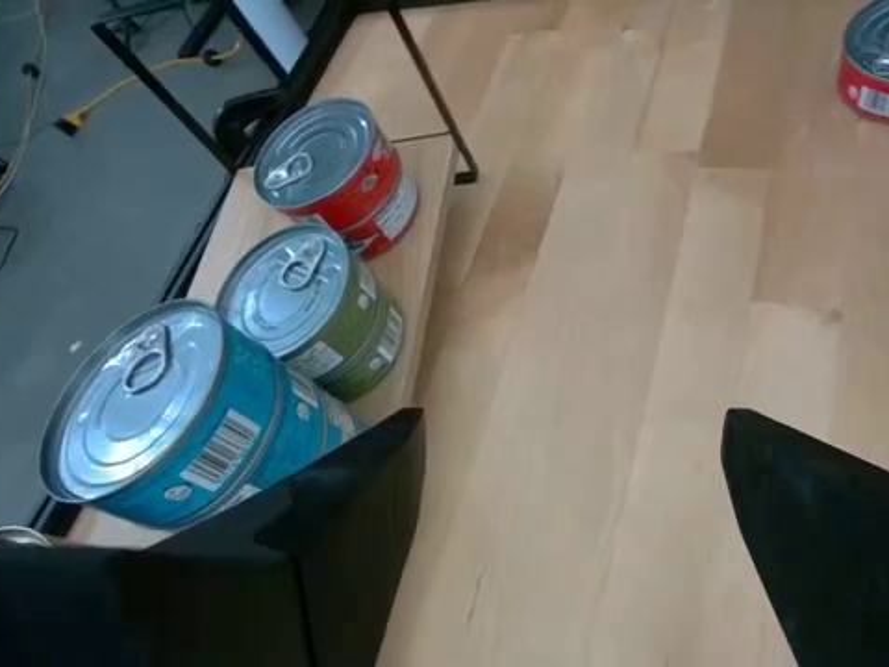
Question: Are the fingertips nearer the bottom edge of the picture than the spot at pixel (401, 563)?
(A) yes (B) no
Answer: (B) no

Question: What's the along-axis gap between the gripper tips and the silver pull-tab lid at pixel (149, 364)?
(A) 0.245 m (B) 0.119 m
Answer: (B) 0.119 m

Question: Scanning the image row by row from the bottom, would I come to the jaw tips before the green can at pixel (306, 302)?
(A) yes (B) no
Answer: (A) yes

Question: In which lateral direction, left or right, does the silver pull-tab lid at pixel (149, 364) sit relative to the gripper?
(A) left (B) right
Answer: (A) left

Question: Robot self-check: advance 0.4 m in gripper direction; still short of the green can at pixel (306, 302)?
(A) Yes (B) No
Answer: (B) No

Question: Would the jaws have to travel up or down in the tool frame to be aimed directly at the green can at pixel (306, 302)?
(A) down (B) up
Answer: (A) down

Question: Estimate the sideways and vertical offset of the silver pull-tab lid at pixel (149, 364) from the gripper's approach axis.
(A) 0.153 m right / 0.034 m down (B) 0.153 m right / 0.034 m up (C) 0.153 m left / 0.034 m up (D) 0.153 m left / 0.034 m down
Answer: (D) 0.153 m left / 0.034 m down

